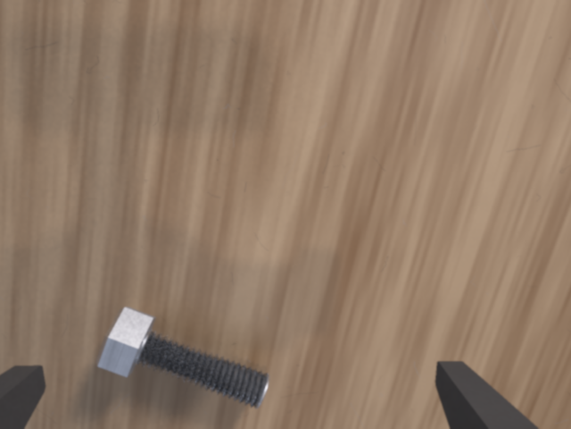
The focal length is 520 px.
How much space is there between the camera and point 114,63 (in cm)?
19.8

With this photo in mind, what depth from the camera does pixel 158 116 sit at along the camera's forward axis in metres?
0.20

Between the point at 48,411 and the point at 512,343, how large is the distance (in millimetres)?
216

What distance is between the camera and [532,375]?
23.1 centimetres

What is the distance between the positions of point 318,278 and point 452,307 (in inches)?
2.37

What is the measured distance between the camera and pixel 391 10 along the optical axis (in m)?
0.19

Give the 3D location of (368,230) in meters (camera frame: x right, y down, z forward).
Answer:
(0.035, 0.006, 0.213)

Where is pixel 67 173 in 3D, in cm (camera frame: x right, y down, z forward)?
(-8.8, -1.6, 21.2)

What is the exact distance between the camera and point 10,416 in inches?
3.85

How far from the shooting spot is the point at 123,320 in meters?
0.21

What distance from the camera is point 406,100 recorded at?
7.75 inches

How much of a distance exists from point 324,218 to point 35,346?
143 millimetres

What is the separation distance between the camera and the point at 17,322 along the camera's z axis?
23.4cm

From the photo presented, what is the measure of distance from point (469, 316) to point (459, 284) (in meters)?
0.02
